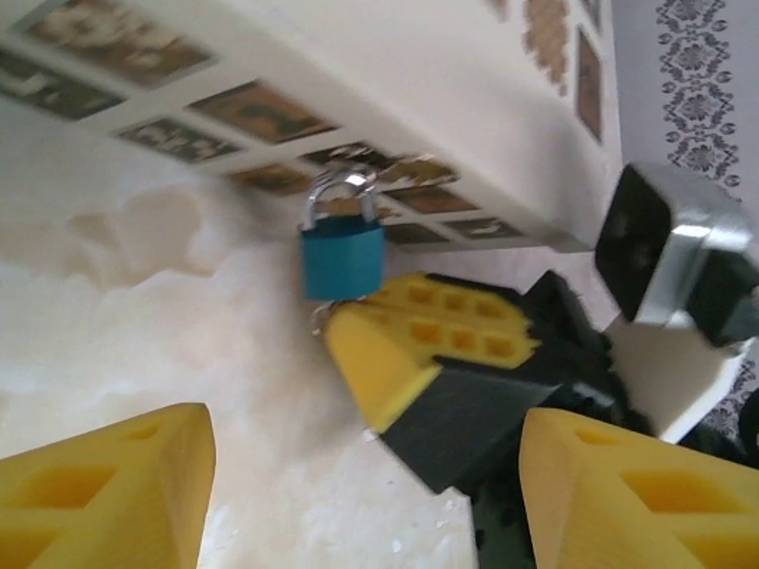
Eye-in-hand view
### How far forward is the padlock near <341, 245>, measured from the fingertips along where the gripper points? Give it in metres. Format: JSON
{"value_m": 0.074}

